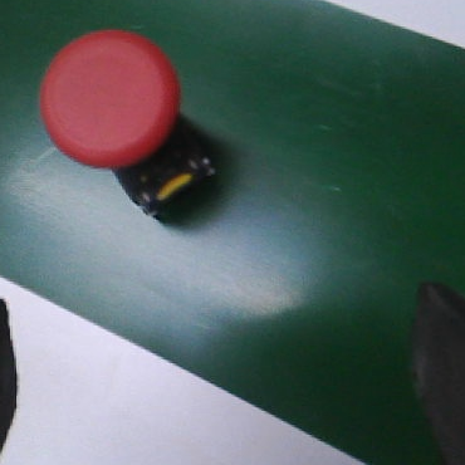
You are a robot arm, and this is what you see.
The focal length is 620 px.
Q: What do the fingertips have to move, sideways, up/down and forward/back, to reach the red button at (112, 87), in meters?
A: Left 0.028 m, up 0.035 m and forward 0.058 m.
